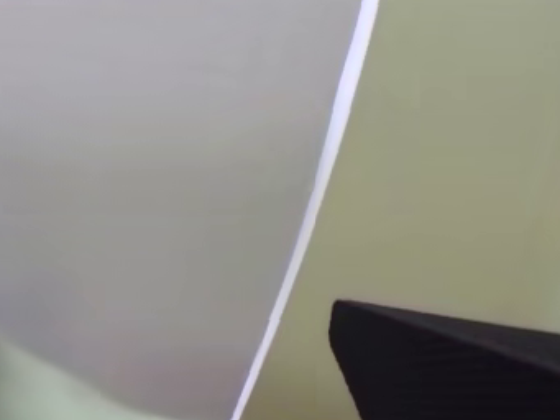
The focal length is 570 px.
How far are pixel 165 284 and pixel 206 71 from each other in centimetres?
21.9

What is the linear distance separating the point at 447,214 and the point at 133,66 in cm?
52.0

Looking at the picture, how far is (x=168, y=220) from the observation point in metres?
0.526

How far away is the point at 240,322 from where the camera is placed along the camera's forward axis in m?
0.655

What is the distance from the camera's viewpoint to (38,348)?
501 mm

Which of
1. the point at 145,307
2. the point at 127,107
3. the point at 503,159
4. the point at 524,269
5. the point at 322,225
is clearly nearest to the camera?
the point at 127,107

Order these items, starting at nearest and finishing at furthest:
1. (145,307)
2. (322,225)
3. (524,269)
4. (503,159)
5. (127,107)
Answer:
1. (127,107)
2. (145,307)
3. (322,225)
4. (503,159)
5. (524,269)

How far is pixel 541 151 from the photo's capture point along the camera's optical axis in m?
0.788

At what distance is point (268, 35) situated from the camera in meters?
0.503

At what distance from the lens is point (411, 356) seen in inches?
3.33

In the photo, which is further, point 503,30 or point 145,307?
point 503,30

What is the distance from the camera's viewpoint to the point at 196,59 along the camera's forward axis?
18.49 inches

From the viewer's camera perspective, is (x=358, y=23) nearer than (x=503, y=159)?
Yes

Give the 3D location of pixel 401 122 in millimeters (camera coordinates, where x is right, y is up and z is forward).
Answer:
(147, 101, 657)

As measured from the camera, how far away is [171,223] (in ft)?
1.743

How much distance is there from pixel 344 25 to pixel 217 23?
0.150m

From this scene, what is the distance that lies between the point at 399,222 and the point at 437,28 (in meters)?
0.256

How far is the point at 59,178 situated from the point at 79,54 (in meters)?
0.105

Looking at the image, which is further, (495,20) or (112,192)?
(495,20)

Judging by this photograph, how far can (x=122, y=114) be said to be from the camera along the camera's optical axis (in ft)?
1.475

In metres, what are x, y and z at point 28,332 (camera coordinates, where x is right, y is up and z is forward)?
(-0.232, -0.120, 0.486)

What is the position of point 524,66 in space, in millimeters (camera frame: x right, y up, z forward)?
(345, 186, 709)

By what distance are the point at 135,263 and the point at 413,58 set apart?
381 millimetres
